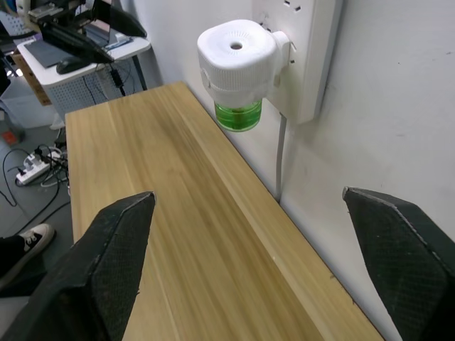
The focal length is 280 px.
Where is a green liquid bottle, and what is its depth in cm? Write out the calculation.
Pixel: (239, 114)
Endpoints: (217, 118), (260, 115)
Span in the image = √((260 - 217)² + (118 - 115)²) = 43 px
Real span ≈ 3.6 cm
Distance from the camera = focal length × real span / span in the image = 280 × 3.6 / 43 = 23.4 cm
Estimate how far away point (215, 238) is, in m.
0.39
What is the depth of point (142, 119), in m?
0.63
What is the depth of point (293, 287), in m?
0.33
